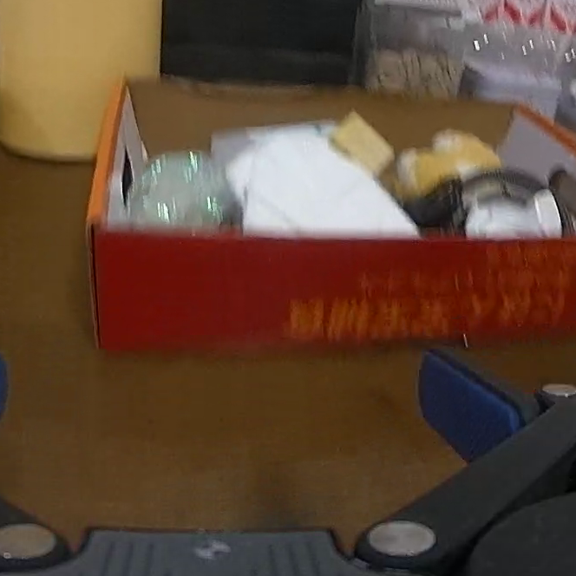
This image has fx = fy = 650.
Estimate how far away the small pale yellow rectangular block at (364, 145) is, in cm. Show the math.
Physical span ≈ 3.5 cm
Edges: (338, 124), (387, 165)
Span in pixels = √((387 - 338)² + (165 - 124)²) = 64 px
Distance = focal length × physical span / span in pixels = 650 × 3.5 / 64 = 35.5 cm
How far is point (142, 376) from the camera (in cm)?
28.9
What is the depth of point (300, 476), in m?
0.240
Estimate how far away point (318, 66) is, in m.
0.622
